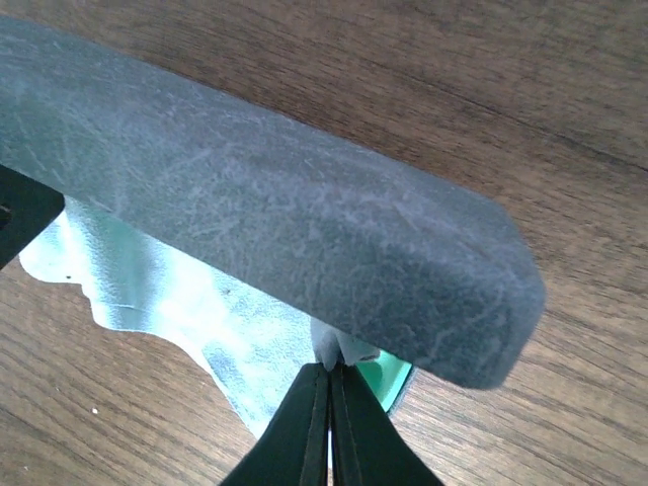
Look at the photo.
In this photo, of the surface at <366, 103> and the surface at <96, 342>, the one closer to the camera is the surface at <366, 103>.
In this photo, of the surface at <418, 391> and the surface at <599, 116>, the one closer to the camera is the surface at <599, 116>.
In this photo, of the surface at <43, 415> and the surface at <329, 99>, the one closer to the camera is the surface at <329, 99>.
